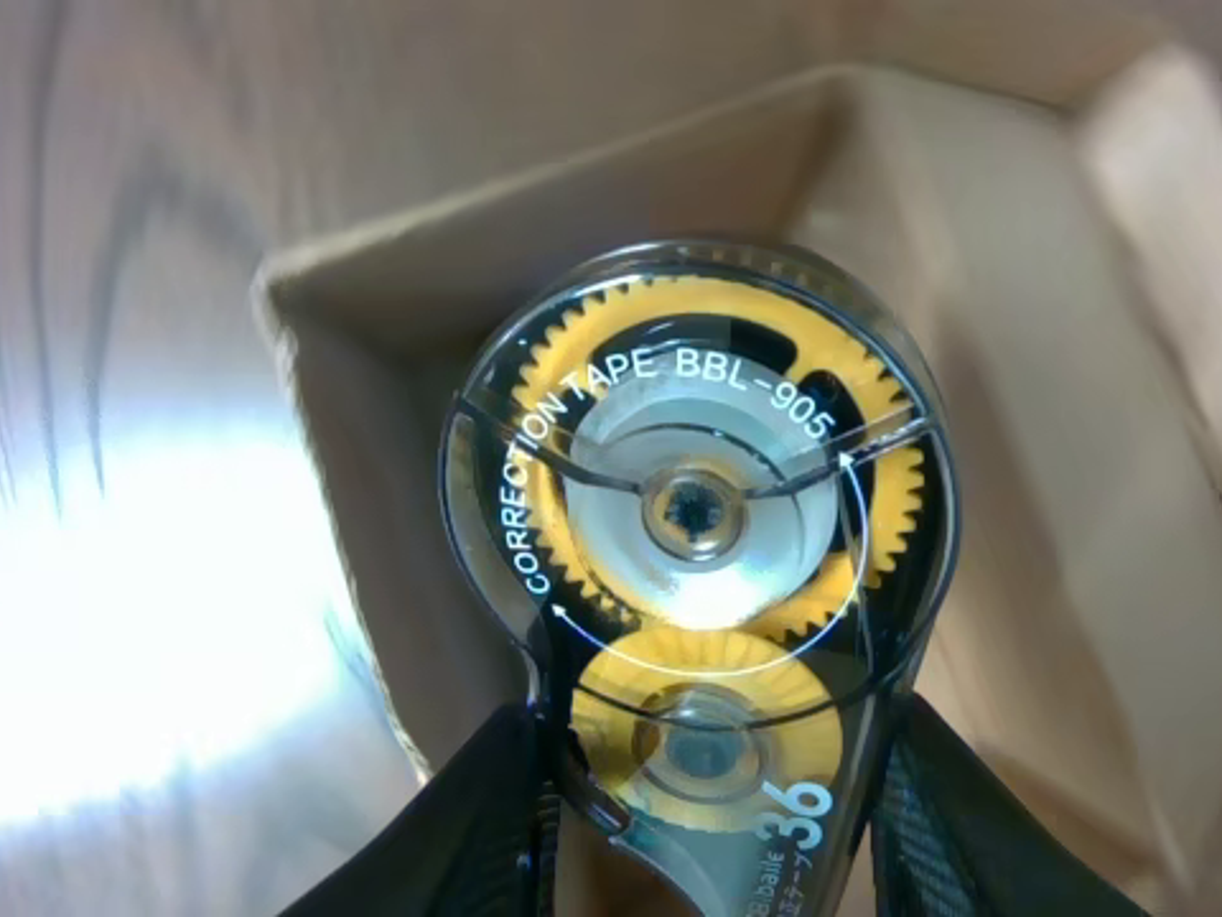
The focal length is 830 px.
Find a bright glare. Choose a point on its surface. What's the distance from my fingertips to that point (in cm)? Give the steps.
Where the fingertips would meet: at (721, 758), depth ≈ 9.5 cm
Bright glare: at (123, 638), depth ≈ 25.4 cm
Ahead = object depth − fingertip depth = 25.4 − 9.5 = 15.9 cm
Right of the fingertips ≈ -18.6 cm
Down from the fingertips ≈ 2.2 cm
Straight-line distance = √(ahead² + right² + down²) = √(15.9² + (-18.6)² + 2.2²) = 24.6 cm
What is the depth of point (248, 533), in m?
0.26
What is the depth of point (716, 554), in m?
0.08
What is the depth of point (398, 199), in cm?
27.0
